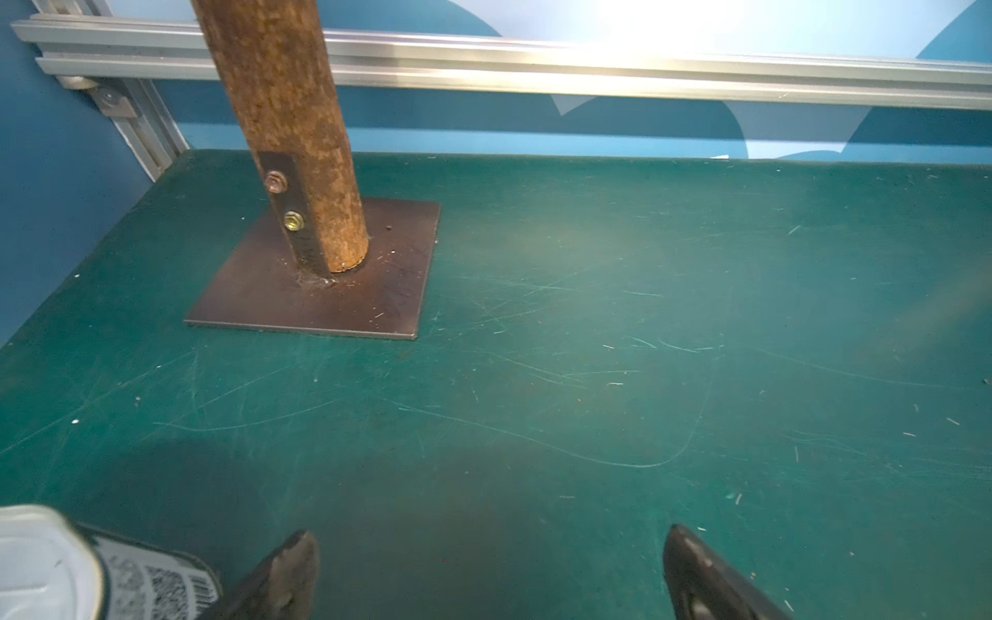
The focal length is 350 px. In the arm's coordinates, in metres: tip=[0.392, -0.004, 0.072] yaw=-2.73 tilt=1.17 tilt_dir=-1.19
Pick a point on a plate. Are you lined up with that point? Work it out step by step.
Plate: pixel (322, 290)
Going straight down, the gripper lands at: (481, 574)
Error right in the picture ≈ -0.107 m
Error up in the picture ≈ 0.149 m
Picture right, in the arm's axes = (cos(yaw), sin(yaw)) = (cos(-2.73), sin(-2.73)) = (-0.916, -0.400)
Picture up, in the arm's axes = (-sin(yaw), cos(yaw)) = (0.400, -0.916)
Move = error right × picture right + error up × picture up = -0.107 × (-0.916, -0.400) + 0.149 × (0.400, -0.916) = (0.158, -0.094) m
Goal = tip + move = (0.392, -0.004) + (0.158, -0.094) = (0.550, -0.098) m
Distance to move = √(0.158² + (-0.094)²) = 0.184 m
Lined up (within 0.02 m)? 0.184 ≥ 0.02, so no
